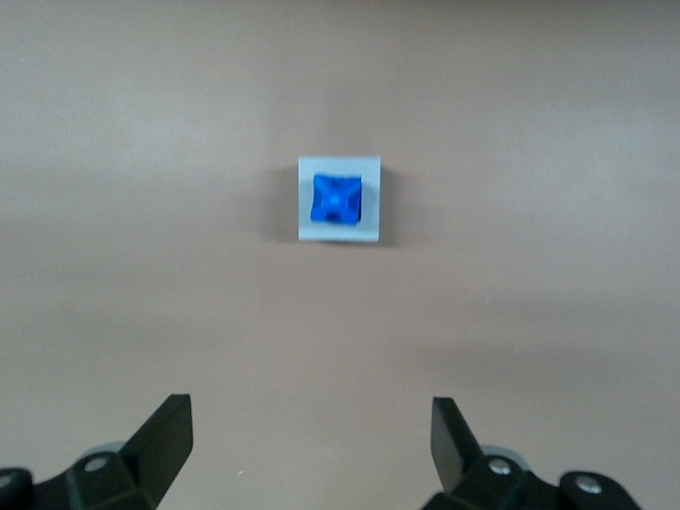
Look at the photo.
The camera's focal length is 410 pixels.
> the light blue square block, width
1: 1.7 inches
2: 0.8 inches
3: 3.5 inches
3
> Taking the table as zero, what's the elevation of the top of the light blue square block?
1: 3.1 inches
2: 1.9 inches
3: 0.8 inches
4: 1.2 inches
1
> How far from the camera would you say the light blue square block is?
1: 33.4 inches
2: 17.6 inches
2
